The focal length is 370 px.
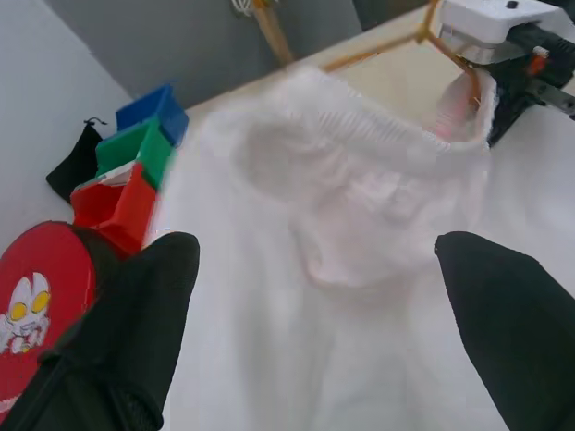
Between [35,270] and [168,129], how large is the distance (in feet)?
1.065

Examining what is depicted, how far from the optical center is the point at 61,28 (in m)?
0.704

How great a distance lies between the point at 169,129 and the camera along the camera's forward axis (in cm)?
63.9

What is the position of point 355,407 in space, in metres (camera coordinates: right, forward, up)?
(0.049, 0.259, -0.138)

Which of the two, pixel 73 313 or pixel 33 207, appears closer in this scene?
pixel 73 313

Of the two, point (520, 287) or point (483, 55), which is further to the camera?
point (483, 55)

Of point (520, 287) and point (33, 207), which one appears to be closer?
point (520, 287)

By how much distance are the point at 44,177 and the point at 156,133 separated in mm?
205

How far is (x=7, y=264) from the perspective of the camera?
0.426 m

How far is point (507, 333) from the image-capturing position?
0.072 m

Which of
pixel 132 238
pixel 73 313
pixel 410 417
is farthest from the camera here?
pixel 132 238

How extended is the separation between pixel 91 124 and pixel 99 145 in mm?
81

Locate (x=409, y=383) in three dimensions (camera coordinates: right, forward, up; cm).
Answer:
(8.5, 25.4, -11.8)

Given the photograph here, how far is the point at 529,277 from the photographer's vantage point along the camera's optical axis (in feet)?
0.230

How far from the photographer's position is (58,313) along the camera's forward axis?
0.366m

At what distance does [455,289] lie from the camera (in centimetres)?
9.1

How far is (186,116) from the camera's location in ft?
2.341

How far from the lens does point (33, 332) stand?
14.53 inches

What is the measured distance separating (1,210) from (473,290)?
0.658 metres

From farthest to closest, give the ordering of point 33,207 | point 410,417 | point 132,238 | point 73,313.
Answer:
point 33,207
point 132,238
point 73,313
point 410,417

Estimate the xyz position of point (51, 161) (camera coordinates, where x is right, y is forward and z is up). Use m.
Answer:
(-0.407, 0.622, 0.093)

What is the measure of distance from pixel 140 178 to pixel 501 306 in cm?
52.1
